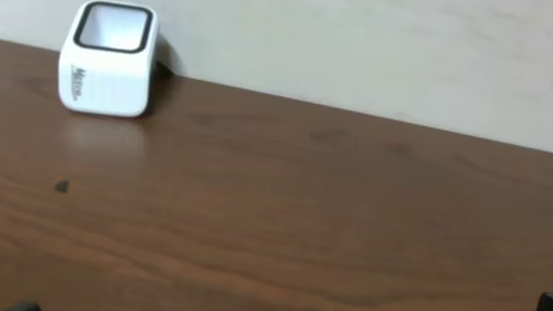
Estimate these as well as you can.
<question>Grasp planning: width of the scanner at (x=110, y=58)?
[A] 9 centimeters
[B] 13 centimeters
[C] 5 centimeters
[D] 21 centimeters</question>
<answer>A</answer>
